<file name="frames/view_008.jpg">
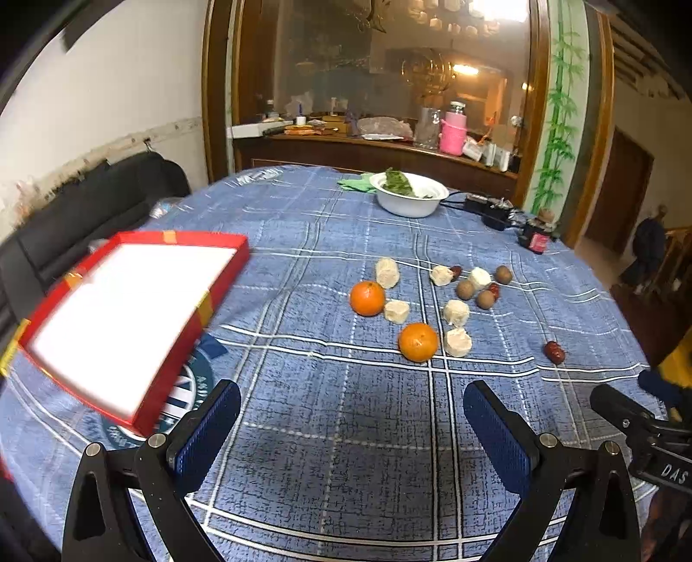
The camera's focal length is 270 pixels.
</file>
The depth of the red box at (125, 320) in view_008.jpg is 0.22 metres.
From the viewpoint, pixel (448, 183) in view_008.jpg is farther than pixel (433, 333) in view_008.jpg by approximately 0.54 metres.
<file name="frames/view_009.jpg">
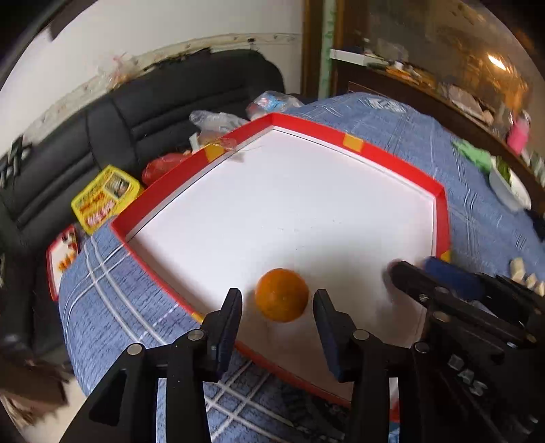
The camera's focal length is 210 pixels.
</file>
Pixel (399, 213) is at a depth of 0.19 metres.
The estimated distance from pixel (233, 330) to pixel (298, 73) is 1.58 metres.
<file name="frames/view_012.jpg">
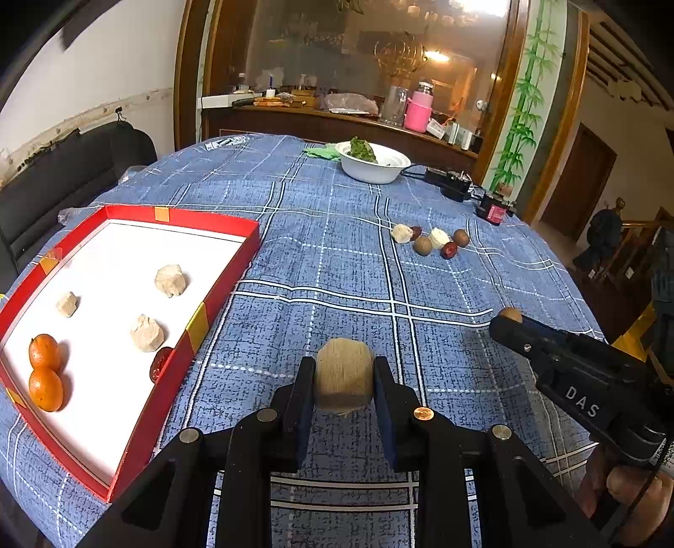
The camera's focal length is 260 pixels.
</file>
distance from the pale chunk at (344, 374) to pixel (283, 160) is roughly 0.52 metres
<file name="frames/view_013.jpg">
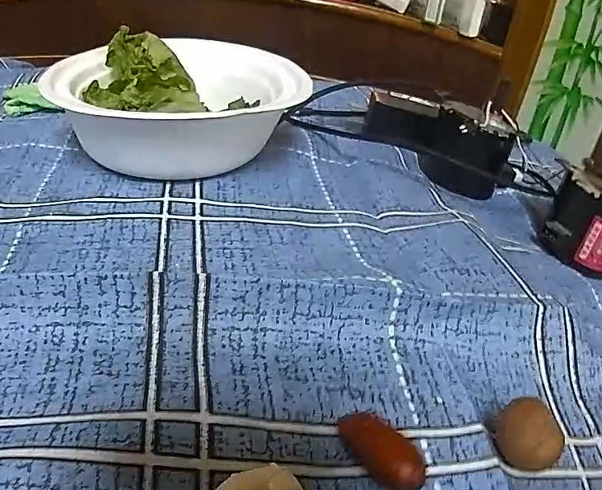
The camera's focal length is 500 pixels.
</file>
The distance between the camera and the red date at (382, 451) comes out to 0.13 metres.
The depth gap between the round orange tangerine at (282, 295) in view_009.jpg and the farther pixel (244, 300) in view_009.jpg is 0.03 metres.
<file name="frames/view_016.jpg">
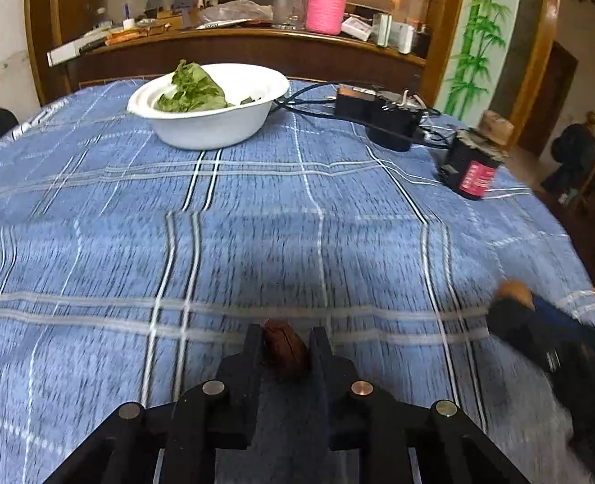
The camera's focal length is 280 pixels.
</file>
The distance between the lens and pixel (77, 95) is 0.34 metres.
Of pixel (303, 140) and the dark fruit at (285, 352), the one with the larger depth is pixel (303, 140).
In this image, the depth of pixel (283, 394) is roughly 0.11 metres.
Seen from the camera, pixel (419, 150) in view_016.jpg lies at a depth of 0.29 metres.
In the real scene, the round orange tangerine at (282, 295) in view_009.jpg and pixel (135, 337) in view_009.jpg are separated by 0.11 metres, point to point.
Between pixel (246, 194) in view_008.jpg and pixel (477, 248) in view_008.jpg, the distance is 0.47 metres.
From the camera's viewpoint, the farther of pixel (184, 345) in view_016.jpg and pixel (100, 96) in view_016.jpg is pixel (100, 96) in view_016.jpg.
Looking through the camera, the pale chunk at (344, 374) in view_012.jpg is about 0.10 metres away.
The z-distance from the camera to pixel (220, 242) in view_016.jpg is 0.16 metres.
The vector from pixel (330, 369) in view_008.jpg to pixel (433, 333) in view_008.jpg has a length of 0.09 metres.
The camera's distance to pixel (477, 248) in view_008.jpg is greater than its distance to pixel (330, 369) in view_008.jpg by 0.16 metres.
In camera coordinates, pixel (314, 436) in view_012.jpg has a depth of 0.14 metres.
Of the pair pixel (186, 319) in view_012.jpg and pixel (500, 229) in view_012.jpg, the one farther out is pixel (500, 229) in view_012.jpg.
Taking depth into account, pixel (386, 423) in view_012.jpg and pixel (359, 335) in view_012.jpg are 0.12 metres apart.
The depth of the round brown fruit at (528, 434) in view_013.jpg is 0.14 metres.
